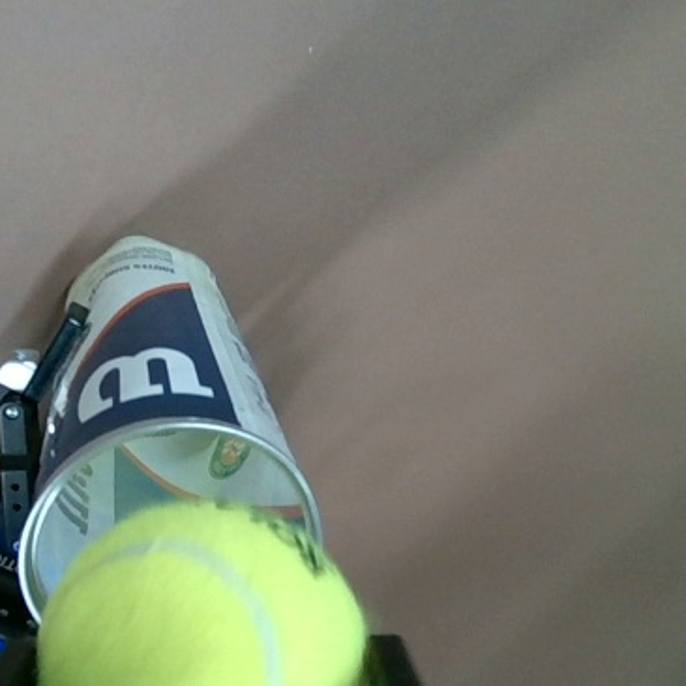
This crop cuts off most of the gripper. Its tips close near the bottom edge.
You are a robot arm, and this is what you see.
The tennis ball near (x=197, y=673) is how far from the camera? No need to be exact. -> 130 mm.
